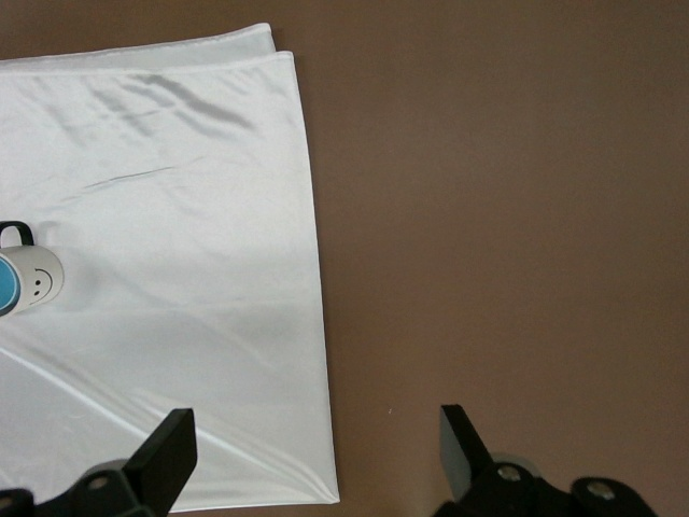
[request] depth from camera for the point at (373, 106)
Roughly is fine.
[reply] 57 cm
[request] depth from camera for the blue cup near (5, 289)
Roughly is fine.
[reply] 52 cm
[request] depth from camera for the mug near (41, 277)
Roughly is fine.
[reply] 56 cm
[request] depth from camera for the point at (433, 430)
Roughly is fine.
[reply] 64 cm
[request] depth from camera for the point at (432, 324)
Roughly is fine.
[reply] 62 cm
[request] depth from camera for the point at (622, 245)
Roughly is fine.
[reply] 60 cm
